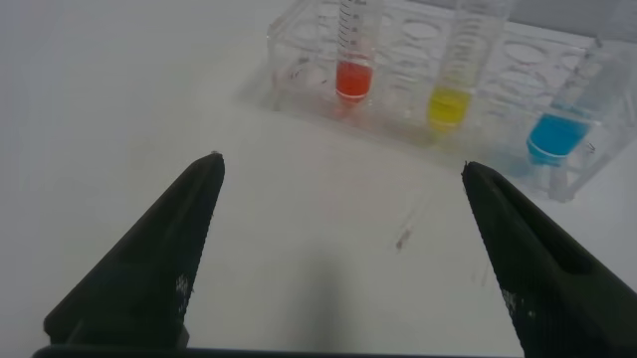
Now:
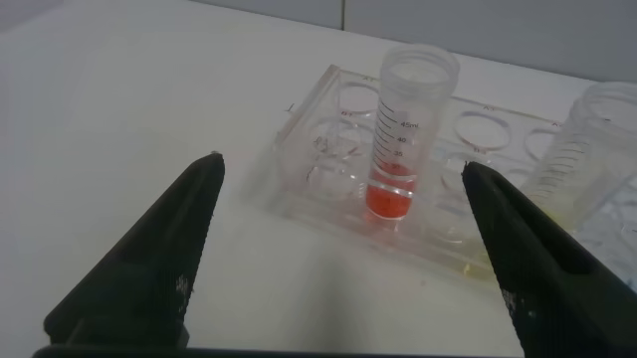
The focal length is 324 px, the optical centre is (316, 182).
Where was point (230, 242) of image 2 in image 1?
[232, 124]
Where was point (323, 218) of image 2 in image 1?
[305, 109]
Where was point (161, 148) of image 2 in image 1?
[173, 65]
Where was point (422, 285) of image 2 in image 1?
[377, 149]
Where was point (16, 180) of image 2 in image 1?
[53, 86]
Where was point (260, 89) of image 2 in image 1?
[255, 25]
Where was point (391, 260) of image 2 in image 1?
[356, 134]
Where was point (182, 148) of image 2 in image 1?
[191, 65]
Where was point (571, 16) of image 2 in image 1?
out of view
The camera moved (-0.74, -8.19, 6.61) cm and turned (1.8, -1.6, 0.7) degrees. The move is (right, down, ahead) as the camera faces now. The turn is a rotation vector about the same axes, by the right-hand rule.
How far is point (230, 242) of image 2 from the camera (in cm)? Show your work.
In image 1: (232, 124)
Lens distortion: small
Corrected for the turn = (232, 124) rotated by (-1.8, 1.6, -0.7) degrees = (241, 136)
Shift in y = 136 − 242 = -106 px
Pixels from centre = 136 − 182 = -46 px
Depth = (focal length × move down − pixels from centre × move ahead) ÷ shift = (324 × (-8.19) − (-46) × 6.61) ÷ (-106) = (-2653.56 − (-304.06)) ÷ (-106) = -2349.5 ÷ (-106) = 22.2 cm
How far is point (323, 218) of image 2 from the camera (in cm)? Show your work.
In image 1: (305, 109)
Lens distortion: small
Corrected for the turn = (305, 109) rotated by (-1.8, 1.6, -0.7) degrees = (313, 120)
Shift in y = 120 − 218 = -98 px
Pixels from centre = 120 − 182 = -62 px
Depth = (focal length × move down − pixels from centre × move ahead) ÷ shift = (324 × (-8.19) − (-62) × 6.61) ÷ (-98) = (-2653.56 − (-409.82)) ÷ (-98) = -2243.74 ÷ (-98) = 22.9 cm
